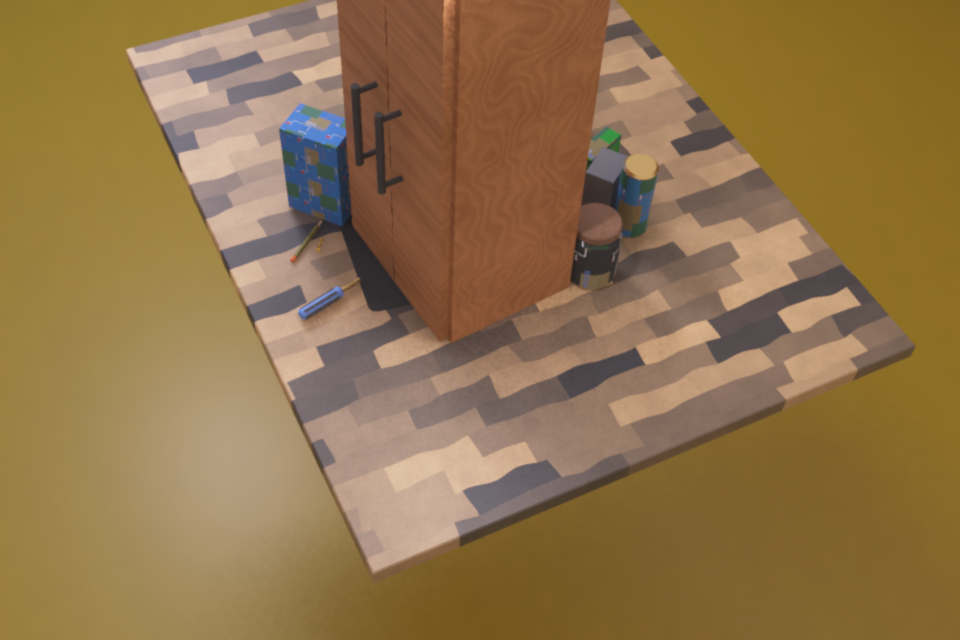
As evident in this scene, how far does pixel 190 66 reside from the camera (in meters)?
2.079

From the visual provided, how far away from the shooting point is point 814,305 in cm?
180.2

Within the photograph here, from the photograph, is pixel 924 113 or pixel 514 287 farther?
pixel 924 113

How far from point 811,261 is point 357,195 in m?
0.693

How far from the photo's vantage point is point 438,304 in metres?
1.670

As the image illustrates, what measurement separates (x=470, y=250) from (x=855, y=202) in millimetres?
1859

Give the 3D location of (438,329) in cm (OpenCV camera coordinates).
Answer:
(-5.8, 1.3, 171.3)

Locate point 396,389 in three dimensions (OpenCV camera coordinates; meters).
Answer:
(-0.115, 0.096, 1.684)

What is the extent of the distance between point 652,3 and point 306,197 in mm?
2095

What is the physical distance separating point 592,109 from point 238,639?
4.491ft

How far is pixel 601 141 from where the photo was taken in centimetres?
189.5

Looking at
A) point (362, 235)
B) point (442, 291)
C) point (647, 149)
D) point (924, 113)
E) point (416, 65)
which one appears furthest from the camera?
point (924, 113)

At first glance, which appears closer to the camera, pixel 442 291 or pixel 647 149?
pixel 442 291

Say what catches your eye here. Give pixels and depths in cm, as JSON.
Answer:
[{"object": "screwdriver", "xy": [324, 300], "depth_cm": 175.3}, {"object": "can", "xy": [636, 193], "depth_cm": 179.0}]

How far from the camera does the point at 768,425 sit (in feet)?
8.940

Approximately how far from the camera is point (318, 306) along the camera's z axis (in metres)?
1.749

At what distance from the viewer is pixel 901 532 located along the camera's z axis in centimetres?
257.0

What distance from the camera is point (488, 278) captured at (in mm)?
1669
